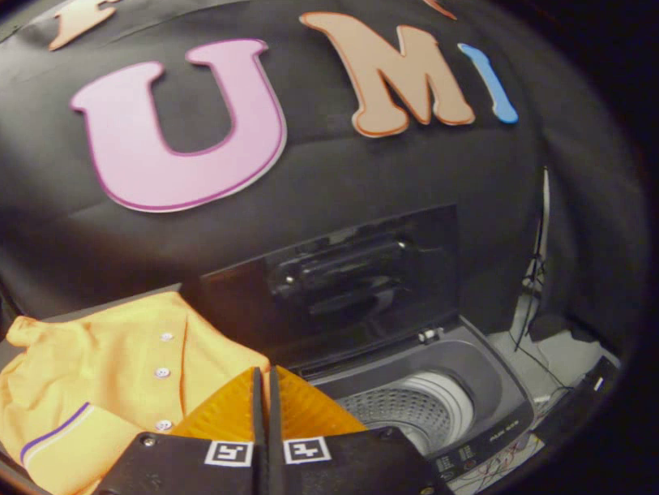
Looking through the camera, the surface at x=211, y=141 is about 0.305 meters away.
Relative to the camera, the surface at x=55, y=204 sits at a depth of 0.212 meters.
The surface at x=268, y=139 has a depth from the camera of 0.336 meters.
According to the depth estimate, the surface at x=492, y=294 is 0.660 meters from the camera.
